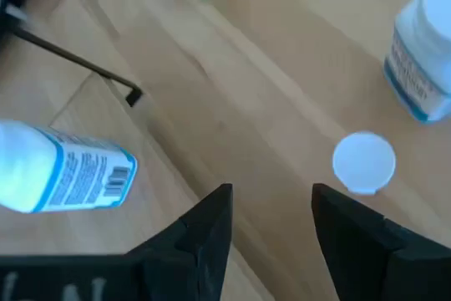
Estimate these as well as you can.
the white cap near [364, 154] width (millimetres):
26
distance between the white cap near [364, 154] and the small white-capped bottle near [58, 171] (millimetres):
148
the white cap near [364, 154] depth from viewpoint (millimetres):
119
